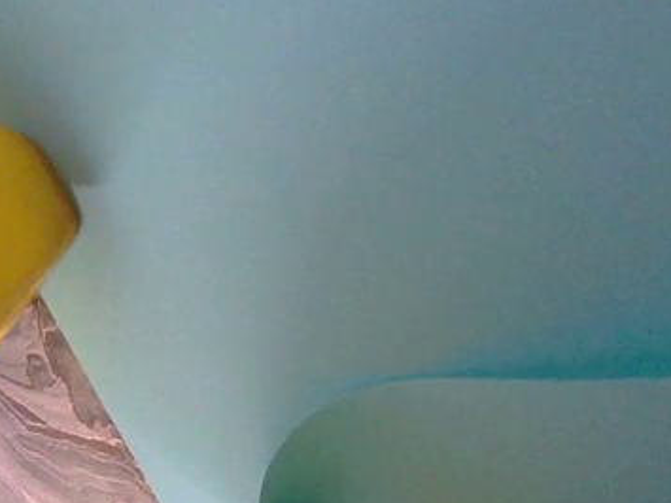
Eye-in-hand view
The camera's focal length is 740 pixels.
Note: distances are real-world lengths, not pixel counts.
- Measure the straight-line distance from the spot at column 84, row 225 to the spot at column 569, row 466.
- 6.1 cm.
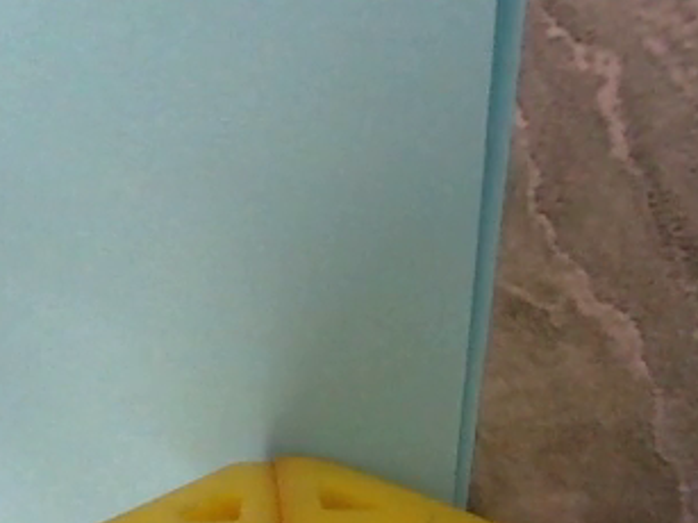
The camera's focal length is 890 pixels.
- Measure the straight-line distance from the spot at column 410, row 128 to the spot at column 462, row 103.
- 0.5 cm.
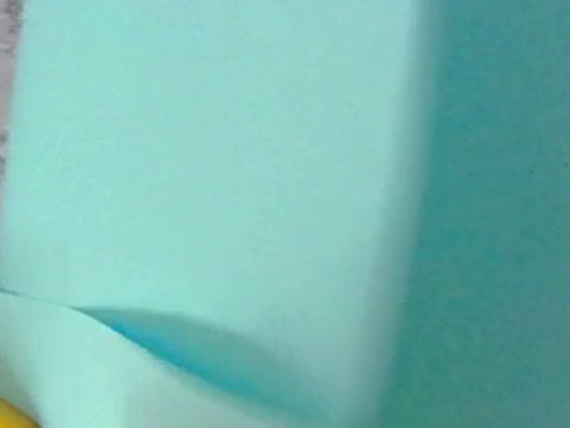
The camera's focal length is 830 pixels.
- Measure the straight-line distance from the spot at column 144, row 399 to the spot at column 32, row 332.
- 3.5 cm.
